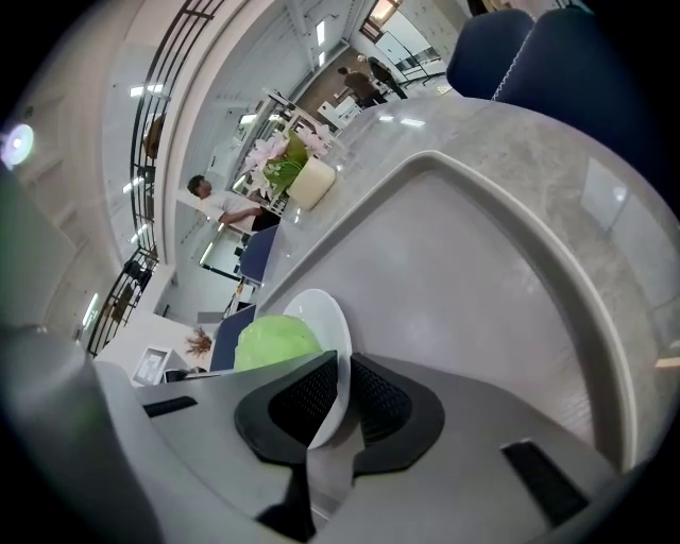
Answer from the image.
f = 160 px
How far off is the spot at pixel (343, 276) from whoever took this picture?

Somewhere near 16 centimetres.

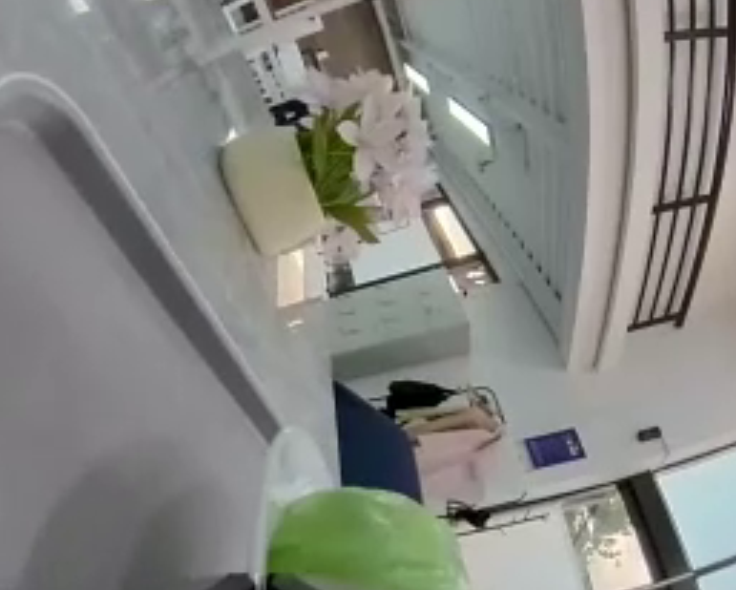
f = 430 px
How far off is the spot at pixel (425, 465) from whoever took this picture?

Somewhere near 328 centimetres.

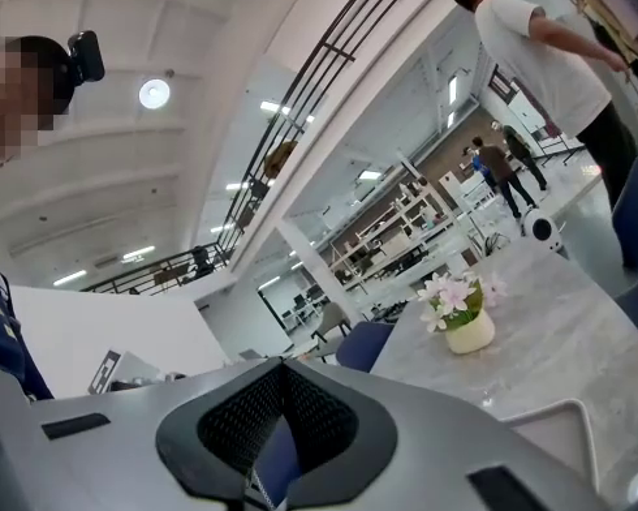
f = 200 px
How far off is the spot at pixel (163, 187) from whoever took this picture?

Somewhere near 450 centimetres.

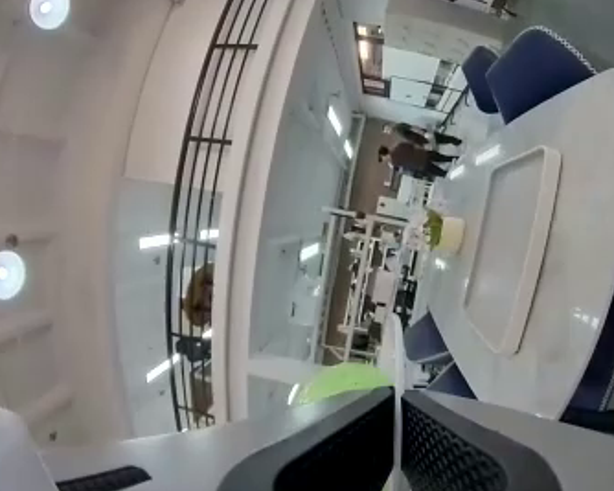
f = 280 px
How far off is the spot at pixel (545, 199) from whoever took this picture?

Somewhere near 34 centimetres.

